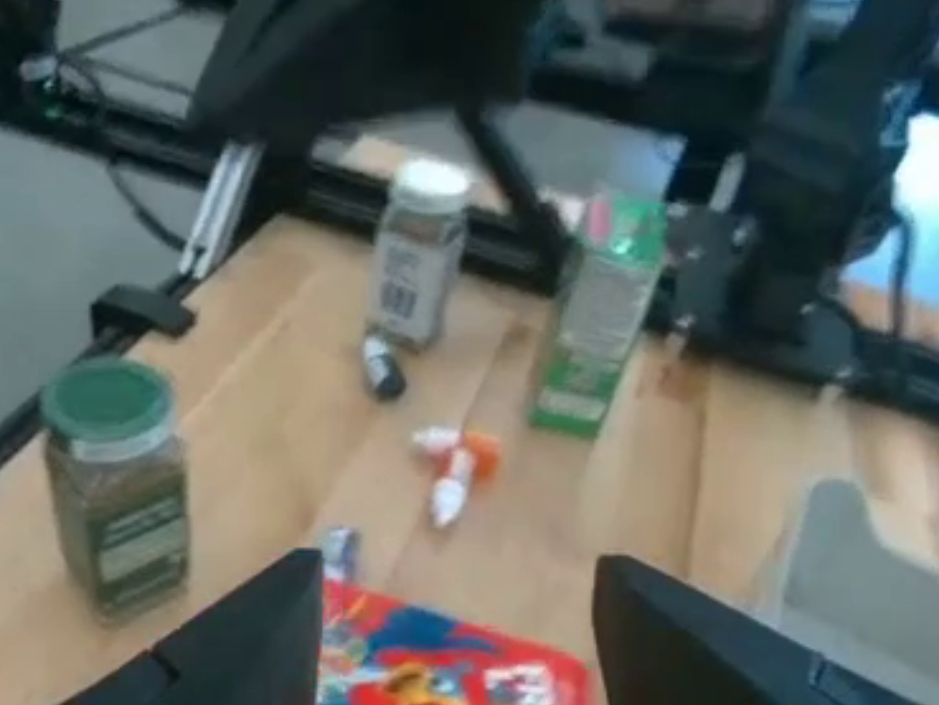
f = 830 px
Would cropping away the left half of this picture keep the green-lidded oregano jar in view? no
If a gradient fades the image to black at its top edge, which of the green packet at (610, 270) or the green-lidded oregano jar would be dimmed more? the green packet
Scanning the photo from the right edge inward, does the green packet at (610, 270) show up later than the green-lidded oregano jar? no
